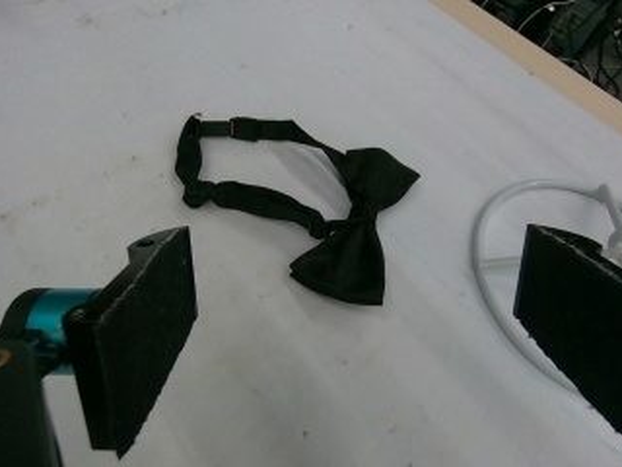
pixel <137, 220> or pixel <63, 39> nearer camera: pixel <137, 220>
distance to pixel <424, 320> minus distance to pixel <162, 432>: 0.040 meters
pixel <115, 76> distance from viewpoint: 0.274 meters
camera proximity pixel <465, 143> vs pixel <325, 242>: pixel <325, 242>
estimated 3D distance, pixel <63, 39> to pixel <162, 432>: 0.268 meters
